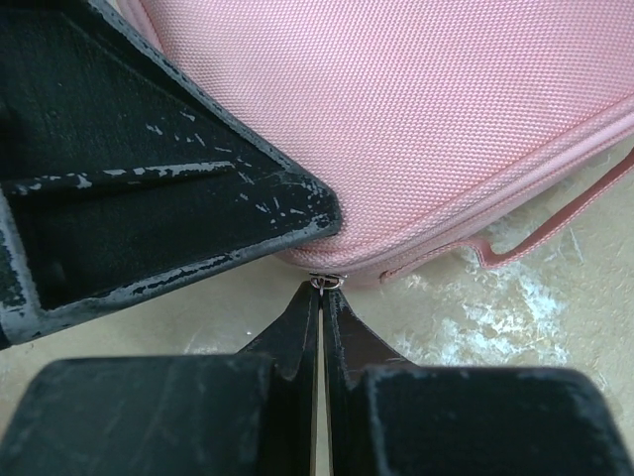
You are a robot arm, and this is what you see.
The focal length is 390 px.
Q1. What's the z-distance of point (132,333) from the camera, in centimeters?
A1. Seen from the camera, point (132,333) lies at a depth of 22.1cm.

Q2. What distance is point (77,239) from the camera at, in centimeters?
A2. The estimated depth of point (77,239) from the camera is 7.7cm.

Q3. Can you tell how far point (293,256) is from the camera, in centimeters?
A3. The distance from the camera to point (293,256) is 12.7cm.

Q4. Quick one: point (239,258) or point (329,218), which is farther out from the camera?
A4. For point (329,218) versus point (239,258), the deeper object is point (329,218).

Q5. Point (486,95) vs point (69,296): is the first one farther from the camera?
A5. yep

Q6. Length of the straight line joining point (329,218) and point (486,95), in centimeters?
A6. The Euclidean distance from point (329,218) to point (486,95) measures 6.4cm.

